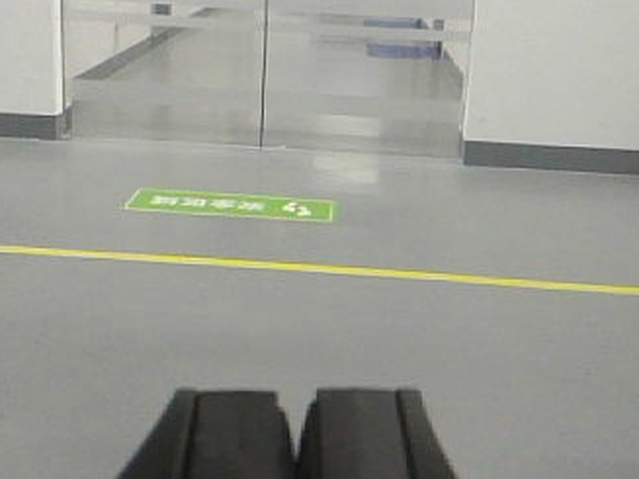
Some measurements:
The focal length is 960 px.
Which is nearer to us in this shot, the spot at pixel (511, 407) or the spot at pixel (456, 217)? spot at pixel (511, 407)
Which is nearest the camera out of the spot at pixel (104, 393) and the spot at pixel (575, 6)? spot at pixel (104, 393)
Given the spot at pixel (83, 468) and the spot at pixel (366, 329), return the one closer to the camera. spot at pixel (83, 468)
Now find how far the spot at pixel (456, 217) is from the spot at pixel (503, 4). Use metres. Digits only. 1.14
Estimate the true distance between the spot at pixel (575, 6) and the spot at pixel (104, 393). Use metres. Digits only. 2.84
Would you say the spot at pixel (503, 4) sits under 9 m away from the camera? yes
